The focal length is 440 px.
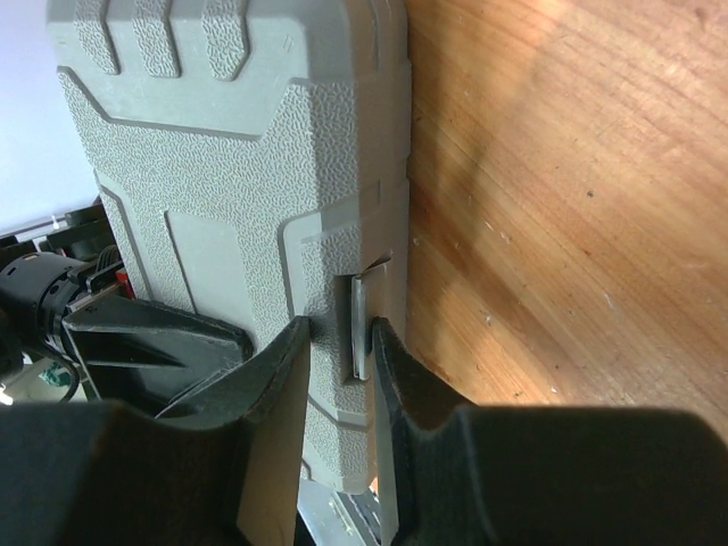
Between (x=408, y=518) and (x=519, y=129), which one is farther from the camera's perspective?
(x=519, y=129)

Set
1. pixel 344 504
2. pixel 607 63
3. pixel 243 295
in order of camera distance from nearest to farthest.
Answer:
pixel 607 63 → pixel 243 295 → pixel 344 504

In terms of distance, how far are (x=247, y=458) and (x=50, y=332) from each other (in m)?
0.237

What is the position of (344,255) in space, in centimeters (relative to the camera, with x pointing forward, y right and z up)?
(12.7, -0.5, 0.4)

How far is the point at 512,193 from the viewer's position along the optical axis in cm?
12.0

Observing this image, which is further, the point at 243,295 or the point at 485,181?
the point at 243,295

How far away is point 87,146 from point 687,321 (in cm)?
18.6

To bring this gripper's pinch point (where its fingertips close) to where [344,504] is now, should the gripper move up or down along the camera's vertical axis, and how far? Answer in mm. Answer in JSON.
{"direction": "down", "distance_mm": 217}

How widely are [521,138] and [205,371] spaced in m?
0.148

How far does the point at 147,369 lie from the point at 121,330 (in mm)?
31

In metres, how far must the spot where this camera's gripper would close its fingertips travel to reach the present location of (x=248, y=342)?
0.042

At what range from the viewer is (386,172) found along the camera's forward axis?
12.8cm

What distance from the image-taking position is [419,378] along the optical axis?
93 millimetres

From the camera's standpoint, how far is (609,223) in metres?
0.099

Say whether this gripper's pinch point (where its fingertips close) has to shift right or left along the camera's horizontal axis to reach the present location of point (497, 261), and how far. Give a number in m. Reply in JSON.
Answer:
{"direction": "right", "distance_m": 0.048}

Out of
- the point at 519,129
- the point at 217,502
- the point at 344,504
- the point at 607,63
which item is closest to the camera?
the point at 217,502

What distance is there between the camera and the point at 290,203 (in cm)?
12.3

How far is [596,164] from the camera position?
0.097m

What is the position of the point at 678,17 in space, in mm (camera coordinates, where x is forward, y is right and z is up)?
(75, 54, 43)

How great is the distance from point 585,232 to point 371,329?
7.0 cm

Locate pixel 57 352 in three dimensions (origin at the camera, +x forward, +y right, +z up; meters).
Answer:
(0.254, -0.176, -0.047)

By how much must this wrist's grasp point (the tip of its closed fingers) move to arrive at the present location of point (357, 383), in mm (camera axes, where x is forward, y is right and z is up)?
(5, 5, -20)

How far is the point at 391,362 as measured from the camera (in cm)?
10.2

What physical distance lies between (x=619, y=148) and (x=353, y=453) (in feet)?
0.458

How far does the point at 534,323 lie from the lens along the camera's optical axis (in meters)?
0.131

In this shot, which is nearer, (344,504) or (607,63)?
(607,63)

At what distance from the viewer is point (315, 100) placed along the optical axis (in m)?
0.105
